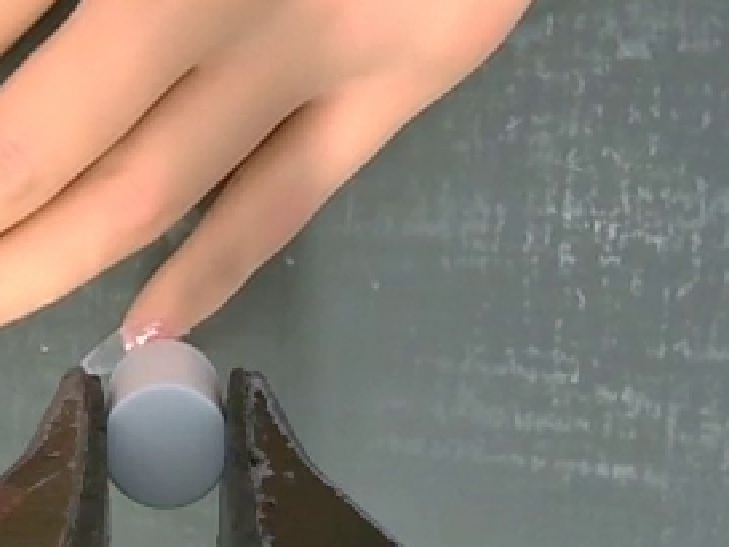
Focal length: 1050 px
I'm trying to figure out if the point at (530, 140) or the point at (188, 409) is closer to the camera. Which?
the point at (188, 409)
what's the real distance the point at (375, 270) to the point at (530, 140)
1.3 in
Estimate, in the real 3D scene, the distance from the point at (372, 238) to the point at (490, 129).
1.0 in
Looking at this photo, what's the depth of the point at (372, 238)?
6.8 in
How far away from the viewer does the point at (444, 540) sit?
7.4 in
